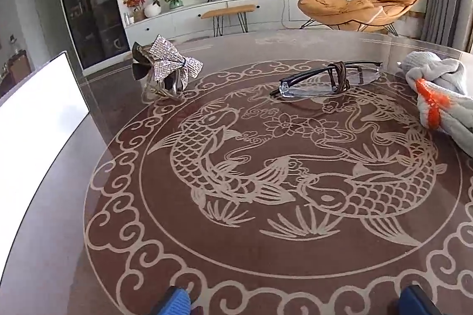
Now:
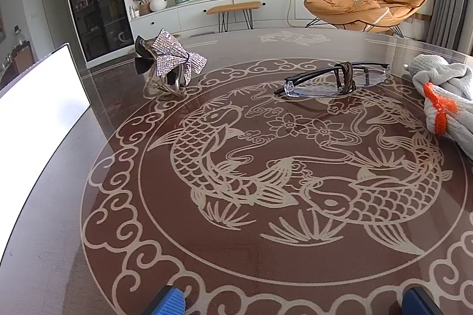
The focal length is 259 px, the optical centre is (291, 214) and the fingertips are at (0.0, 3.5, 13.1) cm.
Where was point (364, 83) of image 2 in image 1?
[358, 82]
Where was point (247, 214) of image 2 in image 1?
[246, 211]
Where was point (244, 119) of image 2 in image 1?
[241, 120]
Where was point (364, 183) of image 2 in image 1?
[359, 178]
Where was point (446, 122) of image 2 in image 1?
[439, 117]
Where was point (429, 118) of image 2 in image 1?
[422, 113]
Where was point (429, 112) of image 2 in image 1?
[422, 107]
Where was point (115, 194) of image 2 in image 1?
[117, 197]
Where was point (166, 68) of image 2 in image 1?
[163, 73]
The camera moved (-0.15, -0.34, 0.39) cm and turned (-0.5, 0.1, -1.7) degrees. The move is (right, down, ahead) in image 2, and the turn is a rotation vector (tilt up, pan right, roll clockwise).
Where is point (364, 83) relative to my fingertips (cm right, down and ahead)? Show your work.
Same point in image 1: (358, 82)
Lens distortion: too large to triangulate
Depth by eye ≈ 24.0 cm
Right of the camera ≈ 7.7 cm
Down from the camera ≈ -13.9 cm
Offset = (right, down, depth) - fingertips = (7.7, -13.9, 24.0) - (0.0, 3.5, 13.1) = (7.7, -17.4, 10.9) cm
Would closing now pinch that exact spot? no
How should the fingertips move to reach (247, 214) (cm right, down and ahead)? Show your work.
Same point in image 1: (246, 211)
Lens distortion: small
Without the rotation = (246, 211) rotated by (0.5, -0.1, 1.7) degrees = (246, 207)
Shift in y = 207 - 214 = -7 px, too small to triangulate
Depth by eye ≈ 14.1 cm
Right of the camera = (x - centre x) * depth / focal length = (247 - 291) * 14.1 / 259 = -2.4 cm
Down from the camera = (y - centre y) * depth / focal length = (214 - 214) * 14.1 / 259 = 0.0 cm
Offset = (right, down, depth) - fingertips = (-2.4, 0.0, 14.1) - (0.0, 3.5, 13.1) = (-2.4, -3.5, 1.0) cm
Would closing now pinch that exact spot? no
